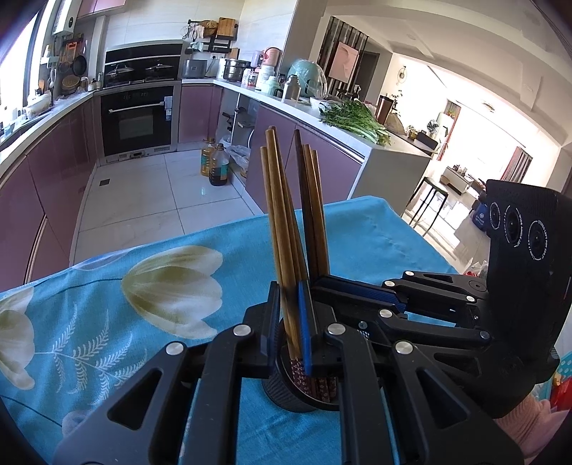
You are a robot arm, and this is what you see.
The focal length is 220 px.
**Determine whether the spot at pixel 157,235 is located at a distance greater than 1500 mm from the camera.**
no

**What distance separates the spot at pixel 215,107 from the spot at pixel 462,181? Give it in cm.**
460.7 cm

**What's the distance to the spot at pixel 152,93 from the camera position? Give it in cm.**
146.9 cm

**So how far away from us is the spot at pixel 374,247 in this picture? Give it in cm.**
38.8 cm

